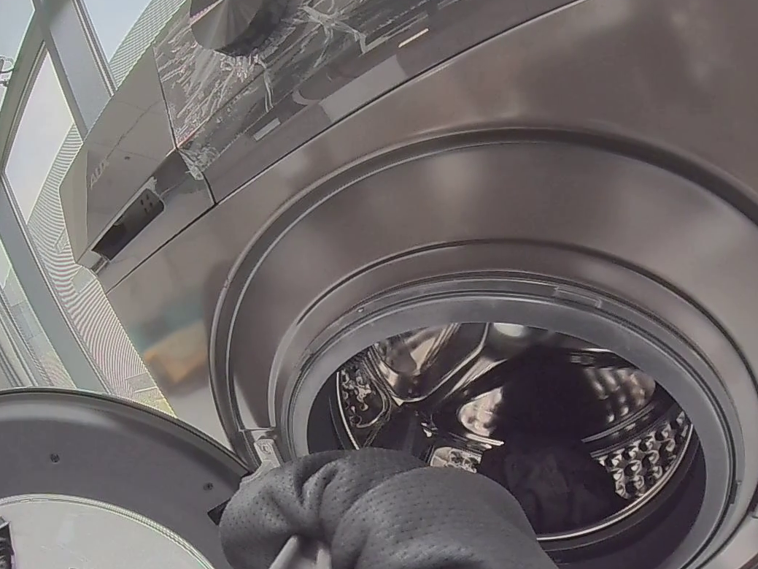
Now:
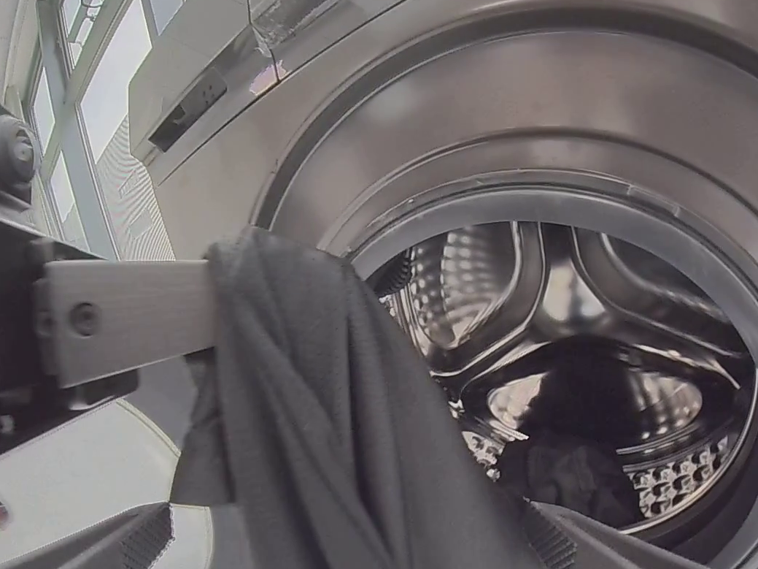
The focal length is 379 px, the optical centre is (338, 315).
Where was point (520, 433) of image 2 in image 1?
[494, 439]
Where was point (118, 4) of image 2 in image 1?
[29, 65]
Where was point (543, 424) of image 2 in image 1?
[513, 428]
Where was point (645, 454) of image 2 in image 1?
[612, 438]
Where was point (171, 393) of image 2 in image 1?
[169, 493]
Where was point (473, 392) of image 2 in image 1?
[444, 412]
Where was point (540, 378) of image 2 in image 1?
[503, 388]
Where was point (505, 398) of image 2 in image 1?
[473, 409]
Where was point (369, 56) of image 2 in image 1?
[301, 180]
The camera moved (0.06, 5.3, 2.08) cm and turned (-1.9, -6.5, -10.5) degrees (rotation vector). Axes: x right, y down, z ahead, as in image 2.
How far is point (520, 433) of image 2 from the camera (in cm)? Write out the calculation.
Same point in image 1: (494, 439)
Lens distortion: too large to triangulate
Depth ~ 54.2 cm
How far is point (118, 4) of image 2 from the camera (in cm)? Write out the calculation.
Same point in image 1: (29, 65)
Lens distortion: too large to triangulate
Depth ~ 135.2 cm
